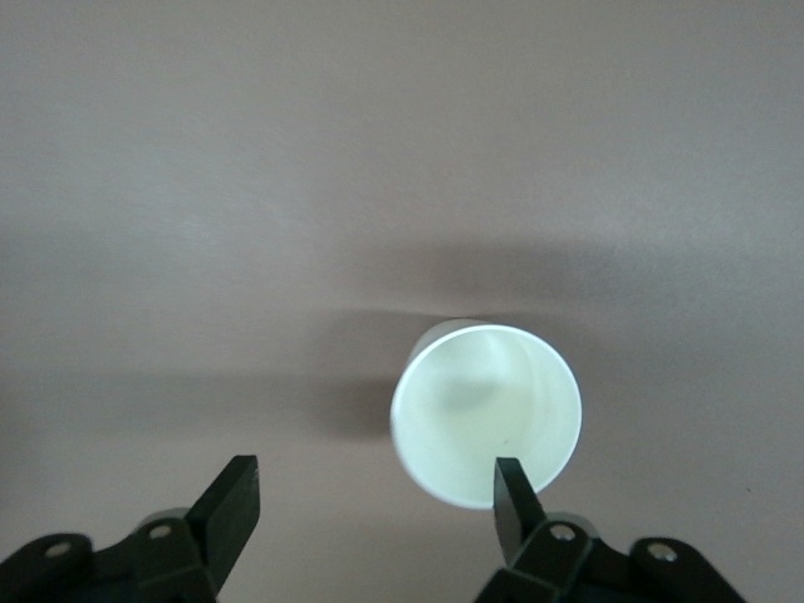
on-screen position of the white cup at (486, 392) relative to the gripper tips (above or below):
above
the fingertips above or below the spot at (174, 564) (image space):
above
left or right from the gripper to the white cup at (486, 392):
right
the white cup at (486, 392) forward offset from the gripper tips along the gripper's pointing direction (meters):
0.119
